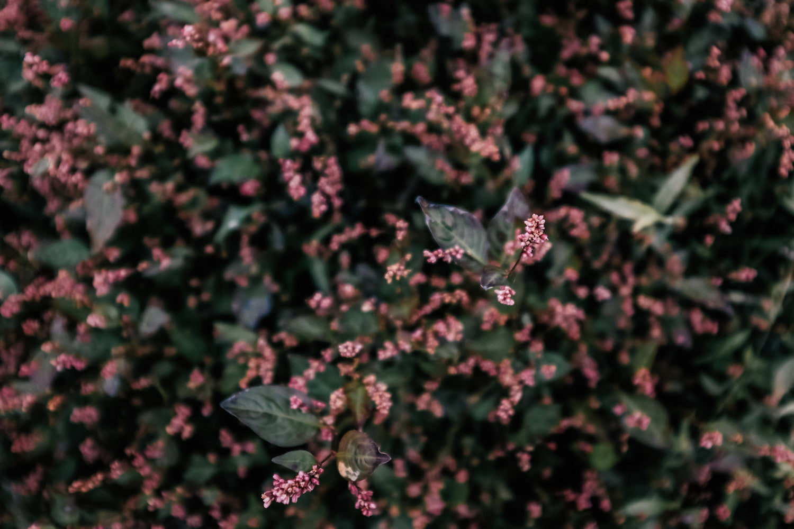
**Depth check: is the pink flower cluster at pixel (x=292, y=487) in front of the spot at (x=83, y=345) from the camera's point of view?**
Yes.

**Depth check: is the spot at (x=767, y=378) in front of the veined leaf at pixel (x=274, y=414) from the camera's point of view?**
No.

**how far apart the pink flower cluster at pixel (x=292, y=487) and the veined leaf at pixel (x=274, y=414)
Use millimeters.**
54 millimeters.

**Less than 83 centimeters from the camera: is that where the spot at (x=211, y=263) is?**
Yes.

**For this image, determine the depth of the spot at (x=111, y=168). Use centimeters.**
49.8 centimeters.

